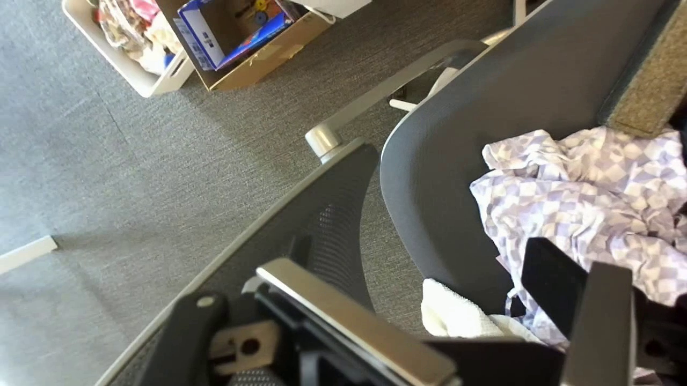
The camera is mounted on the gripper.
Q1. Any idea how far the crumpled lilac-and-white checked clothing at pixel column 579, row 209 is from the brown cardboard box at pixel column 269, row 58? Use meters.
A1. I get 0.91 m.

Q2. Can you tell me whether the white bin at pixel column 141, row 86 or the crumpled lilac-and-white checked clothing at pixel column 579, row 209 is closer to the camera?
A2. Looks like the crumpled lilac-and-white checked clothing.

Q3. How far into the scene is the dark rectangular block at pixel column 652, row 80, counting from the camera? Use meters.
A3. Looks like 0.37 m.

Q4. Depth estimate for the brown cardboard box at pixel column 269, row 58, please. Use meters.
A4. About 1.10 m.

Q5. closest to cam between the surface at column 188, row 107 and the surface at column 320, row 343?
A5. That would be the surface at column 320, row 343.

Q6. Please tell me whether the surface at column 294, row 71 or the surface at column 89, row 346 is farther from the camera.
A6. The surface at column 89, row 346 is more distant.

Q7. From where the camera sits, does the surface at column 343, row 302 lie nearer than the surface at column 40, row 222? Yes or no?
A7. yes

